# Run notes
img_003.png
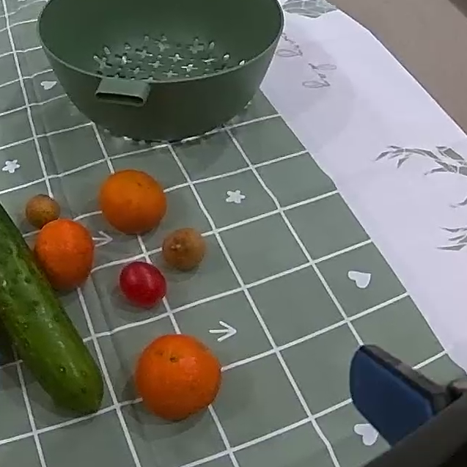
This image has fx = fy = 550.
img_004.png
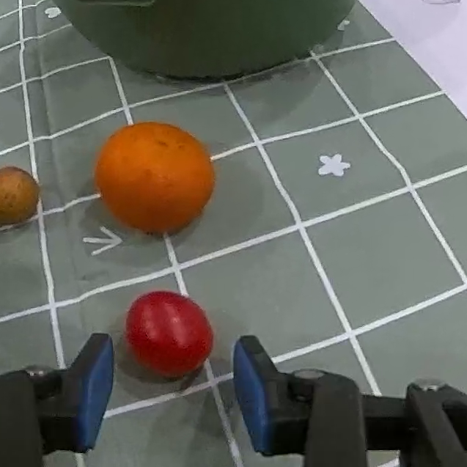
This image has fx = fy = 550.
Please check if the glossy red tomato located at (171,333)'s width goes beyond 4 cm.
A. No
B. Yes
A.

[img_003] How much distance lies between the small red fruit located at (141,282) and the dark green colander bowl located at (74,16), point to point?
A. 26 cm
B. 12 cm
A.

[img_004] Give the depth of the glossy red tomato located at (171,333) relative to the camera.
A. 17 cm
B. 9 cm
A.

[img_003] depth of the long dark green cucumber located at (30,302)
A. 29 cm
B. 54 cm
A.

